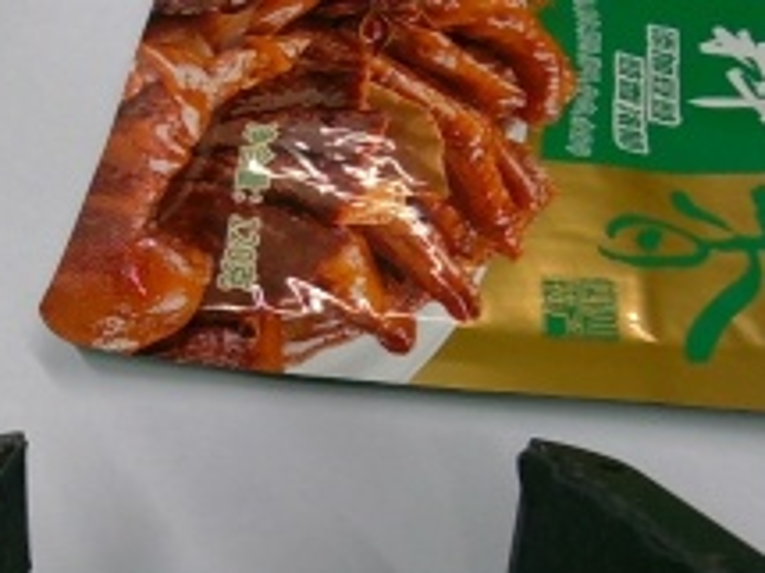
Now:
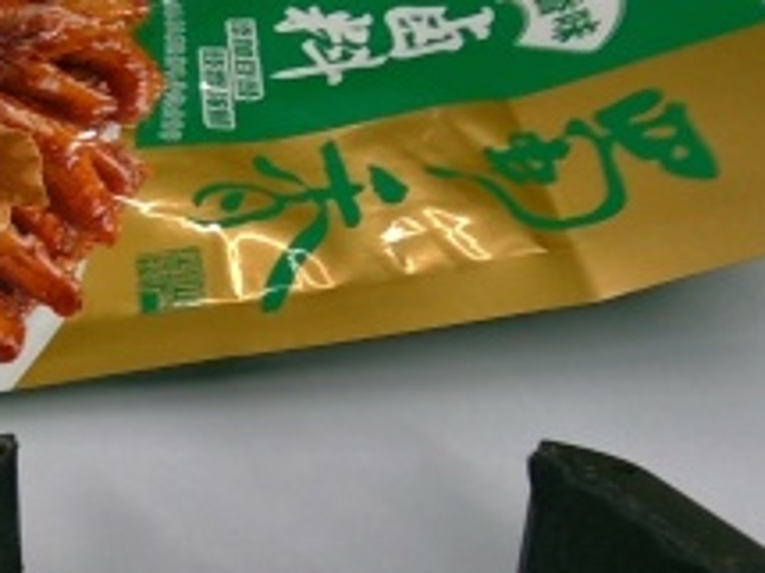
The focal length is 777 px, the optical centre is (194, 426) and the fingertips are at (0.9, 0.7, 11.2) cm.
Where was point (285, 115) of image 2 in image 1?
[708, 149]
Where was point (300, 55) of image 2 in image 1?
[724, 83]
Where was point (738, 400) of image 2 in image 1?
out of view
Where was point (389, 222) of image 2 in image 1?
out of view
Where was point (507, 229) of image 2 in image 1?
out of view
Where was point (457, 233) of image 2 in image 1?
out of view
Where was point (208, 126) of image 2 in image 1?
[619, 146]
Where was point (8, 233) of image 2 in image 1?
[403, 215]
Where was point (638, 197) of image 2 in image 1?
out of view
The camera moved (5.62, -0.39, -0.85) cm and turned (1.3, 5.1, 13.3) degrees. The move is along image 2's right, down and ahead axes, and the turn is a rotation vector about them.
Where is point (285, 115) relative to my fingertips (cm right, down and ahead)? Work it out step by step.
In image 1: (708, 149)
Lens distortion: small
Corrected for the turn = (708, 149) rotated by (-1.3, -5.1, -13.3) degrees = (541, 85)
Disparity in x = 541 - 285 = 256 px
Pixels from centre = 541 - 194 = 347 px
Depth = (focal length × move right - pixels from centre × move ahead) / disparity = (777 × 5.62 - 347 × (-0.85)) / 256 = (4366.74 - (-294.95)) / 256 = 4661.69 / 256 = 18.2 cm
Right of the camera = (x - centre x) × depth / focal length = (285 - 194) × 18.2 / 777 = 2.1 cm
Down from the camera = (y - centre y) × depth / focal length = (115 - 426) × 18.2 / 777 = -7.3 cm
From the fingertips = (right, down, depth) - fingertips = (2.1, -7.3, 18.2) - (0.9, 0.7, 11.2) = (1.2, -8.0, 7.0) cm
Between the fingers? no
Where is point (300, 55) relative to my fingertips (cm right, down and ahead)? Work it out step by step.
In image 1: (724, 83)
Lens distortion: small
Corrected for the turn = (724, 83) rotated by (-1.3, -5.1, -13.3) degrees = (540, 22)
Disparity in x = 540 - 300 = 240 px
Pixels from centre = 540 - 194 = 346 px
Depth = (focal length × move right - pixels from centre × move ahead) / disparity = (777 × 5.62 - 346 × (-0.85)) / 240 = (4366.74 - (-294.1)) / 240 = 4660.84 / 240 = 19.4 cm
Right of the camera = (x - centre x) × depth / focal length = (300 - 194) × 19.4 / 777 = 2.6 cm
Down from the camera = (y - centre y) × depth / focal length = (55 - 426) × 19.4 / 777 = -9.3 cm
From the fingertips = (right, down, depth) - fingertips = (2.6, -9.3, 19.4) - (0.9, 0.7, 11.2) = (1.7, -10.0, 8.2) cm
Between the fingers? no
